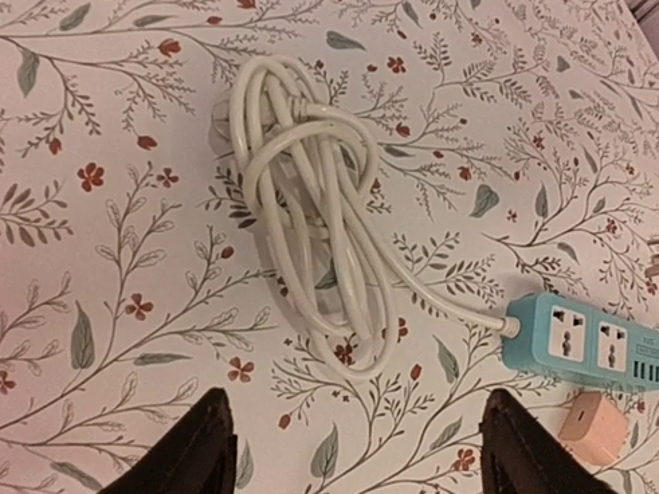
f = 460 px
If y increases upward from the bottom of the image, is the y of the teal power strip near (x=568, y=340) minus the y of the pink cube near (x=595, y=428) negative or positive?
(A) negative
(B) positive
Answer: (B) positive
Treated as a south-up map, would the teal power strip near (x=568, y=340) lie to the north of the pink cube near (x=595, y=428)?
(A) no
(B) yes
Answer: (A) no
To get the pink cube near (x=595, y=428) out of the picture by the shortest sideways route, do I slide it right or left?
(A) right
(B) left
Answer: (A) right
Would the pink cube near (x=595, y=428) be cut away before the middle if you cropped the photo bit by bit from its left side?
(A) no
(B) yes
Answer: (A) no
